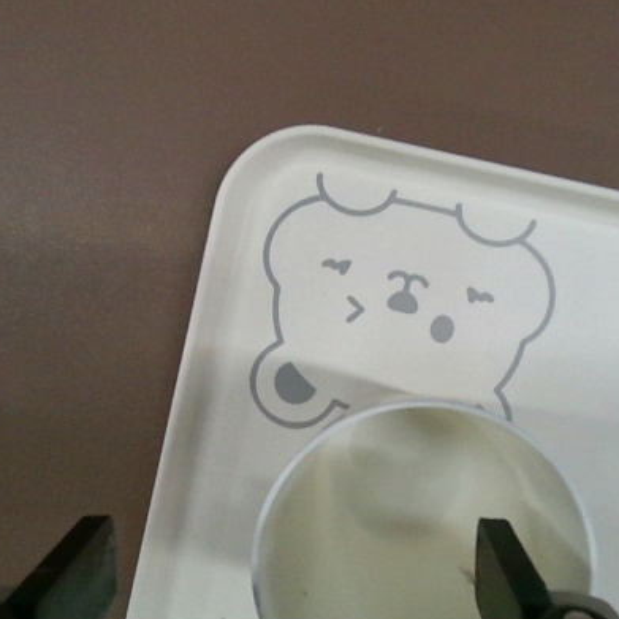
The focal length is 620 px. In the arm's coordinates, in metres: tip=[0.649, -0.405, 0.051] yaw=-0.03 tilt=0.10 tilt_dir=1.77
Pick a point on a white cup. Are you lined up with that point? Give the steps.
White cup: pixel (366, 535)
Spot straight below the gripper: (295, 552)
Gap right in the picture ≈ 0.019 m
Gap up in the picture ≈ -0.010 m (measured parallel to the ground, though from here the point appears above the landing spot)
Picture right, in the arm's axes = (cos(yaw), sin(yaw)) = (cos(-0.03), sin(-0.03)) = (1.000, -0.030)
Picture up, in the arm's axes = (-sin(yaw), cos(yaw)) = (0.030, 1.000)
Move = gap right × picture right + gap up × picture up = 0.019 × (1.000, -0.030) + (-0.010) × (0.030, 1.000) = (0.019, -0.011) m
New position = tip + move = (0.649, -0.405) + (0.019, -0.011) = (0.668, -0.416) m
Distance to move = √(0.019² + (-0.011)²) = 0.022 m
Lined up (within 0.02 m)? 0.022 ≥ 0.02, so no
